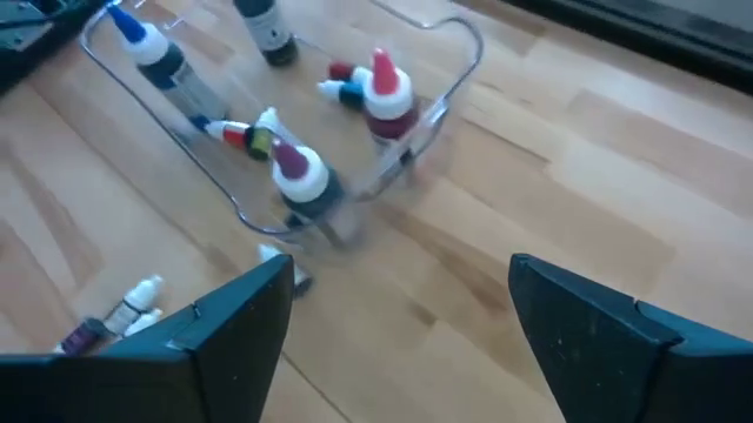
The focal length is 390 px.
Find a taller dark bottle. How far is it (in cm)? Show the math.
Pixel: (273, 37)
Endpoints: (252, 37), (283, 20)
Apparent span = √((283 - 252)² + (37 - 20)²) = 35 px
Actual span ≈ 3.0 cm
Depth = focal length · actual span / apparent span = 390 · 3.0 / 35 = 33.4 cm
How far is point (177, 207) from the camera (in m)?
0.326
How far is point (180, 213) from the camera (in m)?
0.323
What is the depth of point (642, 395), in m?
0.063
